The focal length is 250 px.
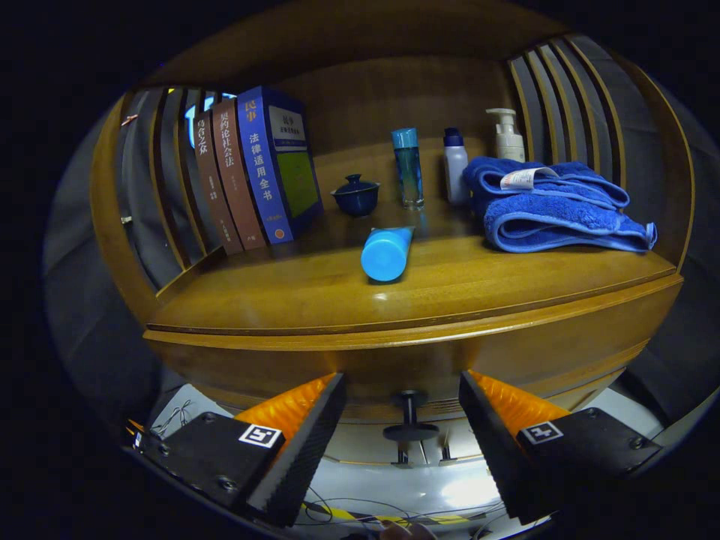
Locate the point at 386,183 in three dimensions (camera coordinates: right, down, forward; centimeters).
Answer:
(4.2, -17.7, 41.2)

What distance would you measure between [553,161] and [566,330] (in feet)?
1.104

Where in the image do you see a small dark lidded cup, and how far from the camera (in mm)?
[355,195], 315 mm

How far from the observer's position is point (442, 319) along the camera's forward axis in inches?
4.67

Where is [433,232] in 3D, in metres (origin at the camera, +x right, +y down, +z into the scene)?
(0.073, -0.045, 0.238)

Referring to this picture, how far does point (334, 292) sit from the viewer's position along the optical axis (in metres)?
0.168

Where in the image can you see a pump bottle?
(507, 136)

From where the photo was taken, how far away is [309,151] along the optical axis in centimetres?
38.8

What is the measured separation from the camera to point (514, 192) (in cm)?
15.6

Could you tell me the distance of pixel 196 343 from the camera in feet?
0.471

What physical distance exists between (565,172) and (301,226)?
0.333m

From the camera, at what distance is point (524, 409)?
70mm

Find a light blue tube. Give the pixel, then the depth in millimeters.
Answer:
(388, 252), 155 millimeters

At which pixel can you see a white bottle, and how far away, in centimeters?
[454, 166], 29.4 centimeters

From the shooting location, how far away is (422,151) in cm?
37.3

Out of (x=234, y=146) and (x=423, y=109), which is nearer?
(x=234, y=146)

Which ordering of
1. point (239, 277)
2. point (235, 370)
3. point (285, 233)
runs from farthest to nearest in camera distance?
point (285, 233), point (239, 277), point (235, 370)

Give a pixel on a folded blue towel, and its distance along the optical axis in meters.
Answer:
(553,206), 0.136 meters

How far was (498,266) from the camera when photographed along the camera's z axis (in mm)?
152

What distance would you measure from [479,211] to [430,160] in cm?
23.0

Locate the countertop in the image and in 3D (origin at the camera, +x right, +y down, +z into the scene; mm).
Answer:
[486, 281], at (79, 8, 140)

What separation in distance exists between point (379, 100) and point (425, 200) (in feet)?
0.764

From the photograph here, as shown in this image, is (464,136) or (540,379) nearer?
(540,379)
